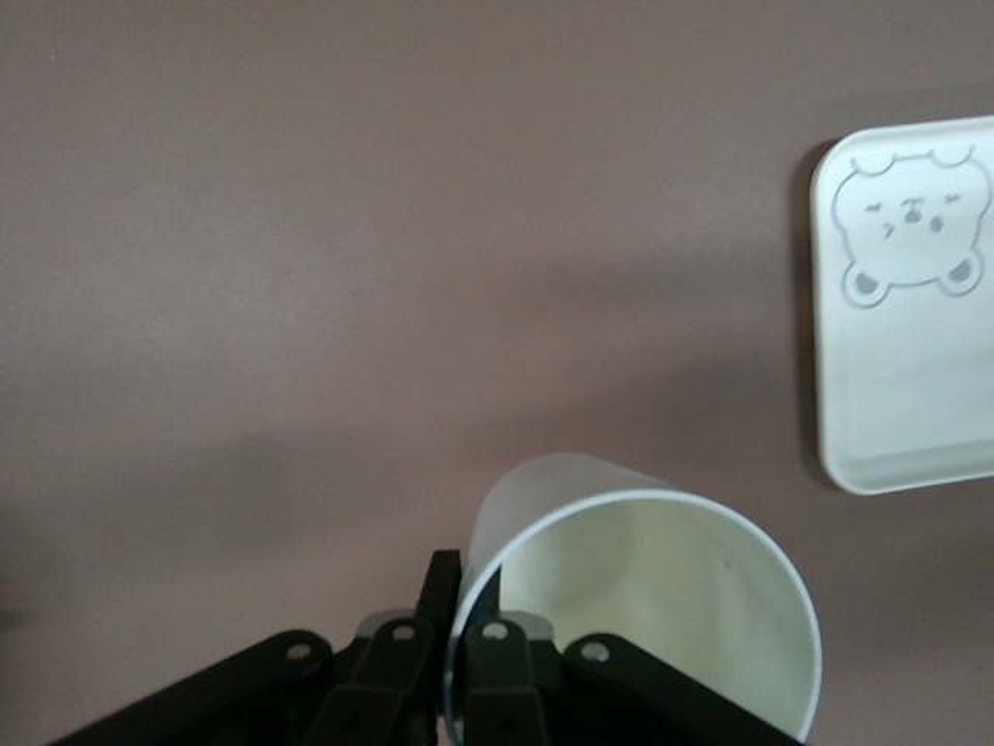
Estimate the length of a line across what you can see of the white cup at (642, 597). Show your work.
Physical size ≈ 7.5 cm
Edges: (459, 599), (808, 596)
Size in the image = √((808 − 459)² + (599 − 596)²) = 349 px
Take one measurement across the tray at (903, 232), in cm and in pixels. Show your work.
Physical size ≈ 22.4 cm
Edges: (902, 126), (902, 488)
Size in the image = 488 − 126 = 362 px
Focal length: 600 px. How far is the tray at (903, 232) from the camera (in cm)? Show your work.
Depth = focal length × physical size ÷ size in the image = 600 × 22.4 ÷ 362 = 37.1 cm
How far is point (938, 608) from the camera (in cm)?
41.0
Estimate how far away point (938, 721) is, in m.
0.42
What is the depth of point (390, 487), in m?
0.36
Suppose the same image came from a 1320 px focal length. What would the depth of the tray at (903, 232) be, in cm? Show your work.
Depth = focal length × physical size ÷ size in the image = 1320 × 22.4 ÷ 362 = 81.7 cm
